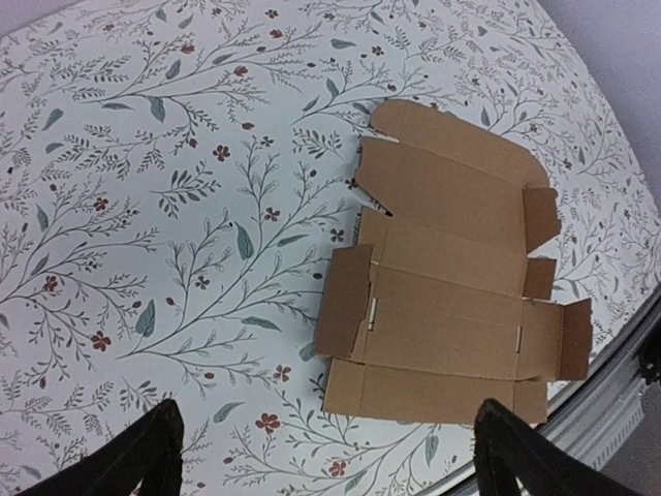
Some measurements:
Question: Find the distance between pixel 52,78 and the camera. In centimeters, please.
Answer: It's roughly 30.1 cm from the lens.

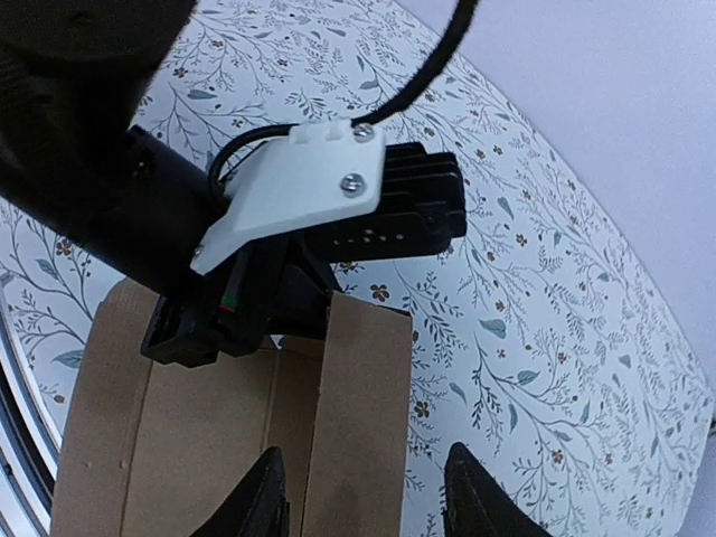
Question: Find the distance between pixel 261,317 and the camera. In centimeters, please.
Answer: It's roughly 13.9 cm from the lens.

